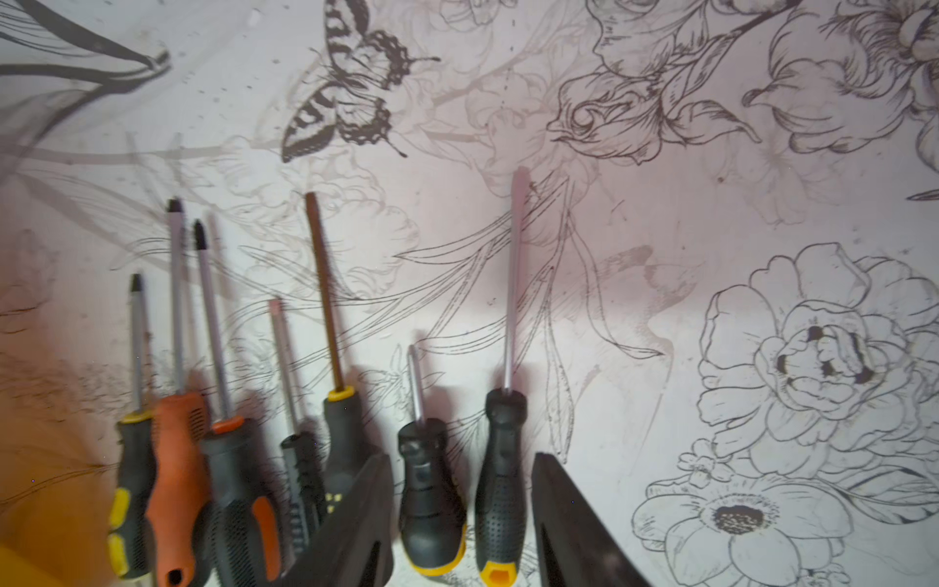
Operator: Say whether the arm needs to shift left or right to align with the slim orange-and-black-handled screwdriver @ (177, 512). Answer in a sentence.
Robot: I'd say left.
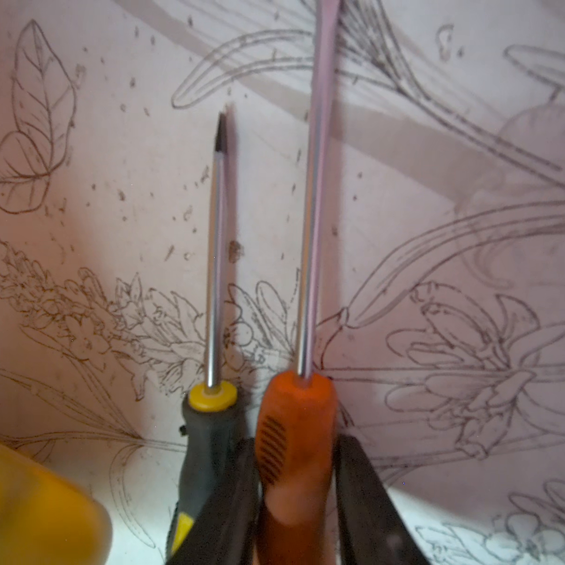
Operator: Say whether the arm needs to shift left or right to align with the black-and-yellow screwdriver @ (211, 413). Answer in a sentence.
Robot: I'd say left.
